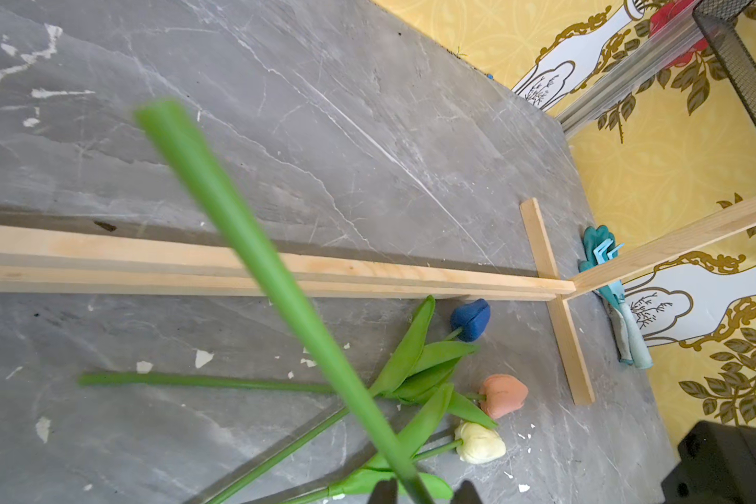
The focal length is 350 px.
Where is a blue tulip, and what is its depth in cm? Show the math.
Pixel: (469, 318)
Edge pixels: (451, 329), (490, 315)
Apparent size = sqrt((490 - 451)**2 + (329 - 315)**2) = 41 px
True size ~ 3.9 cm
Distance from the camera = focal length * true size / apparent size = 350 * 3.9 / 41 = 33.3 cm
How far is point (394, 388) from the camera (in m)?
0.27
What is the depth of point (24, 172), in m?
0.19
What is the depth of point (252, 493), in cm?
20.8
